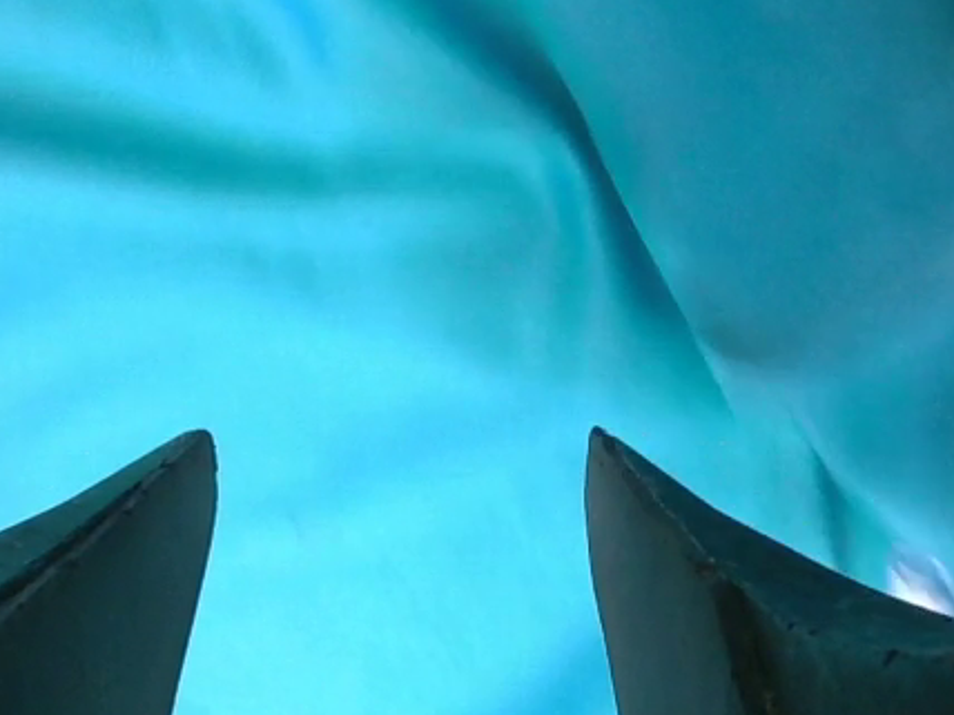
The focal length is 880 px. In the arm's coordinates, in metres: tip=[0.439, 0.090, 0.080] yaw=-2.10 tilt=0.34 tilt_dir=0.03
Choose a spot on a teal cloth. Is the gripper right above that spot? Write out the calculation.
Teal cloth: pixel (397, 152)
Going straight down, the gripper lands at: (457, 278)
Gap right in the picture ≈ -0.013 m
Gap up in the picture ≈ 0.031 m
Picture right, in the arm's axes = (cos(yaw), sin(yaw)) = (cos(-2.10), sin(-2.10)) = (-0.505, -0.863)
Picture up, in the arm's axes = (-sin(yaw), cos(yaw)) = (0.863, -0.505)
Move = gap right · picture right + gap up · picture up = -0.013 · (-0.505, -0.863) + 0.031 · (0.863, -0.505) = (0.033, -0.004) m
New position = tip + move = (0.439, 0.090) + (0.033, -0.004) = (0.472, 0.086) m
Distance to move = √(0.033² + (-0.004)²) = 0.033 m
Lined up (within 0.02 m)? 0.033 ≥ 0.02, so no
